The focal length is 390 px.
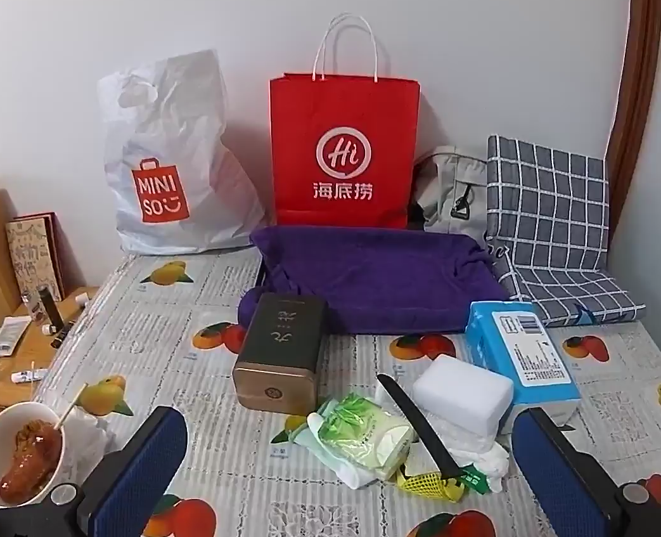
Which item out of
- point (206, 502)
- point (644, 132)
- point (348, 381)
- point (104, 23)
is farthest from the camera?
point (644, 132)

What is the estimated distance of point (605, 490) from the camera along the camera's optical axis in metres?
0.057

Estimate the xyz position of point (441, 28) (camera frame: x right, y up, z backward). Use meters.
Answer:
(0.192, 0.439, -0.589)

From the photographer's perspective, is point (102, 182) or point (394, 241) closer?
point (394, 241)

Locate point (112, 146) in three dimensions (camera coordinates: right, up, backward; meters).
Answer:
(-0.335, 0.192, -0.512)

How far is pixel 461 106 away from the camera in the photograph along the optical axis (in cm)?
67.0

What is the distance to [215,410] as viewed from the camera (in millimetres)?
381

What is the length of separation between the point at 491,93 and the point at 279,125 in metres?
0.408

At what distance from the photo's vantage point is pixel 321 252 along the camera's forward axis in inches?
24.65

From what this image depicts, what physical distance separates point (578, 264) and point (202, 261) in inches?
25.72

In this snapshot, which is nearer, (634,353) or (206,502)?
(206,502)

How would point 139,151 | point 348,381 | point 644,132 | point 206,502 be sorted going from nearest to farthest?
point 206,502
point 348,381
point 139,151
point 644,132

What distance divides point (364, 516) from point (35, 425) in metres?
0.330

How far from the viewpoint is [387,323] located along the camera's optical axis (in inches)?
18.56

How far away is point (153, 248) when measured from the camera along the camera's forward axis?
2.023 feet

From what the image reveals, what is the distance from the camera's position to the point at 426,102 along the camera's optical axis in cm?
66.6

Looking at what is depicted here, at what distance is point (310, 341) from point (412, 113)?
15.33 inches

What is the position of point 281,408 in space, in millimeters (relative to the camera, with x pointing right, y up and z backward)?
(-51, -142, -378)

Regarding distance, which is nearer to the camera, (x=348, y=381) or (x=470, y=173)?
(x=348, y=381)

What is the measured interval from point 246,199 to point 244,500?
457 millimetres

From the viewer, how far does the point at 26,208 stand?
0.739 meters

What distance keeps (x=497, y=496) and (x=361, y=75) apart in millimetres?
668

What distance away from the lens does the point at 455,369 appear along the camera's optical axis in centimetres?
33.1
